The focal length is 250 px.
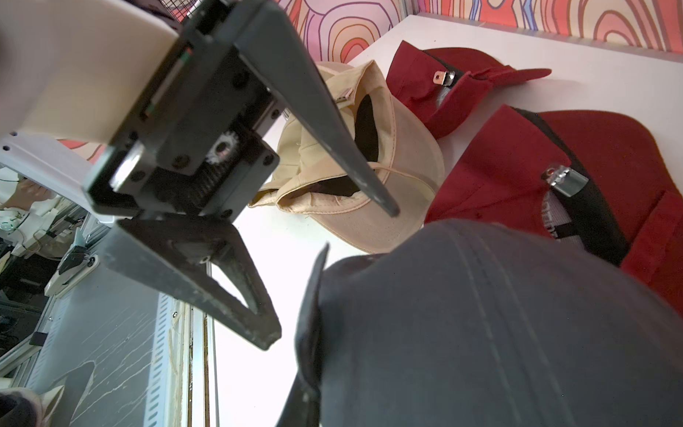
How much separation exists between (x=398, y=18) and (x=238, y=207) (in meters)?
0.797

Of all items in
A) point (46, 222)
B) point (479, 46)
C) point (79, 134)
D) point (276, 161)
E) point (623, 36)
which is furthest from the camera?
point (46, 222)

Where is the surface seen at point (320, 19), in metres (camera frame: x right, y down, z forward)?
(-0.055, -0.476, 0.644)

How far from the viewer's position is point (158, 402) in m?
0.358

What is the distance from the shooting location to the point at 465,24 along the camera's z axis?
55.1cm

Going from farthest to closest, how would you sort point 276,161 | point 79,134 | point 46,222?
point 46,222
point 276,161
point 79,134

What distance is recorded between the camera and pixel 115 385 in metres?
0.406

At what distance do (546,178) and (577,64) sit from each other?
0.885 ft

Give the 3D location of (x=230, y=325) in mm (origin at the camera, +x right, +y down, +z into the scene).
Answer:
(-51, 47, 110)

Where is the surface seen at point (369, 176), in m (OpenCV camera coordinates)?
(0.012, -0.015, 0.111)

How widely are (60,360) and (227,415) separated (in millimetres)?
501

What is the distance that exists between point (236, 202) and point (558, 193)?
0.958ft

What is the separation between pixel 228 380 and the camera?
0.333m

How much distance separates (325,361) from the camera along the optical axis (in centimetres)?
7.4

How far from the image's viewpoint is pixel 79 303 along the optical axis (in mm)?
595

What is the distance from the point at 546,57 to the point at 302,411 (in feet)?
1.830

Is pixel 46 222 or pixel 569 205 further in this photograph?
pixel 46 222

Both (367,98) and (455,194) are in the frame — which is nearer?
(455,194)

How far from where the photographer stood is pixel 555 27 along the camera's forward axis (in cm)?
44.7

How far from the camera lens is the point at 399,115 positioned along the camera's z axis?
0.323 metres

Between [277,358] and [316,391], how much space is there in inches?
11.65

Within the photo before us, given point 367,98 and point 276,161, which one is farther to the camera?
point 367,98

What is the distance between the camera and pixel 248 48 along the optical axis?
95mm
